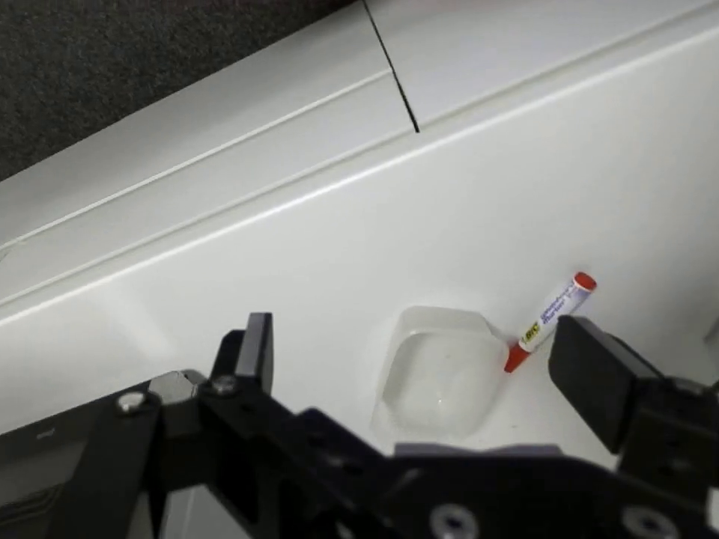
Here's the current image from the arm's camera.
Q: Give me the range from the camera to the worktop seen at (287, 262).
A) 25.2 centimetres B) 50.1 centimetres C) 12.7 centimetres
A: B
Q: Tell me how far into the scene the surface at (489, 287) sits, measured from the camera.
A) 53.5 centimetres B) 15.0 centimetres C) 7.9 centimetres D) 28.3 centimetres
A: A
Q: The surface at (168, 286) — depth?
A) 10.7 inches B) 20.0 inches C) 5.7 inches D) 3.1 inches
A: B
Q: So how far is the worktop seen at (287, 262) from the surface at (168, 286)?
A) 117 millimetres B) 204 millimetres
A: A
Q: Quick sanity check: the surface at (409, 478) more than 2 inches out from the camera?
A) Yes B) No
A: A
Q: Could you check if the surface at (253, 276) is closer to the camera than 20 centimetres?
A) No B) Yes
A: A
